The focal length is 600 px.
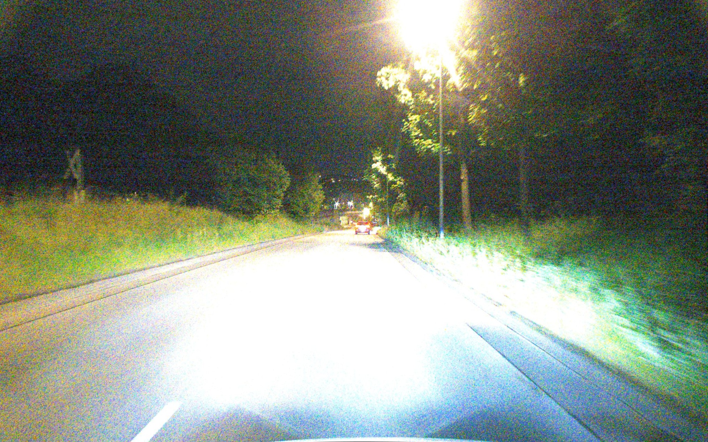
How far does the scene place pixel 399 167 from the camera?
36199 mm

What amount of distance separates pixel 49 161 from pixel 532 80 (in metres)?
35.4

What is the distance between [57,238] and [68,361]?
29.1 feet

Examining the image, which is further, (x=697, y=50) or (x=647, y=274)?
(x=647, y=274)

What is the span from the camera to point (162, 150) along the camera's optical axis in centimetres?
5604

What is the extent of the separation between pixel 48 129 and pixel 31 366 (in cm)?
3774

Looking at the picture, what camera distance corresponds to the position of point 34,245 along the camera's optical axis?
13.2 metres

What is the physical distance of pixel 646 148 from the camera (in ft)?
55.2

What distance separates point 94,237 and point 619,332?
12919mm

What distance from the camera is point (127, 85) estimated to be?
5377cm

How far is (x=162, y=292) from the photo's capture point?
12337 millimetres

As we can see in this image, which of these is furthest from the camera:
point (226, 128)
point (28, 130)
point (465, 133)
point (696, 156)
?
point (226, 128)

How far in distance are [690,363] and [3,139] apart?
41.5m

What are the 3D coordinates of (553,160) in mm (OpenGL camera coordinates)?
(9474, 2650, -29083)

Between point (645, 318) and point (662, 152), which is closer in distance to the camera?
point (645, 318)

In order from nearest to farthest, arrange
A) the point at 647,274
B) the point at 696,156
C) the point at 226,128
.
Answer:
1. the point at 647,274
2. the point at 696,156
3. the point at 226,128

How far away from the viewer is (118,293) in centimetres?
1222

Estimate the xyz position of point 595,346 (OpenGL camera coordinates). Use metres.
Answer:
(2.44, -1.27, -6.15)

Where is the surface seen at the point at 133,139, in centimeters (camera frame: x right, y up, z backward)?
(-2017, 663, -5299)

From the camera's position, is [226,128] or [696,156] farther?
[226,128]

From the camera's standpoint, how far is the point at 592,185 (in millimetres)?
28137

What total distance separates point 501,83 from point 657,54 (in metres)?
6.94

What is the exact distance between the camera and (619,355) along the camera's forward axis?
5.64 meters
